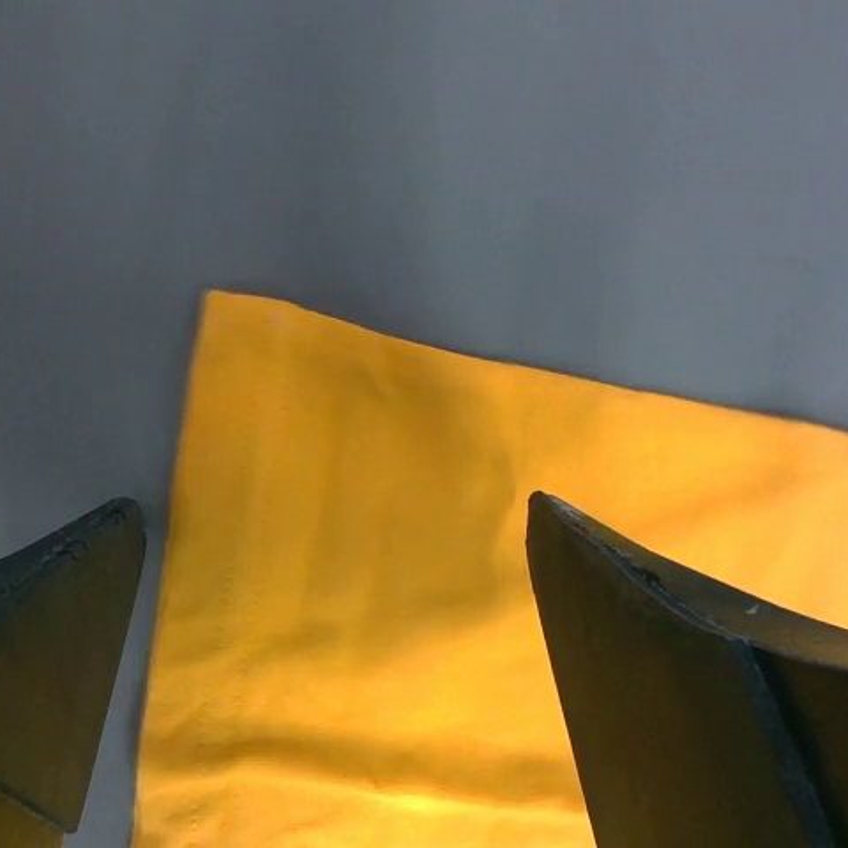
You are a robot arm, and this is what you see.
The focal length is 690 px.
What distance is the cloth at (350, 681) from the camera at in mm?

~163 mm

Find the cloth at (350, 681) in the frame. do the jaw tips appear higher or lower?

higher

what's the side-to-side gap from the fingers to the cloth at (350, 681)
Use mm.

right 5 mm

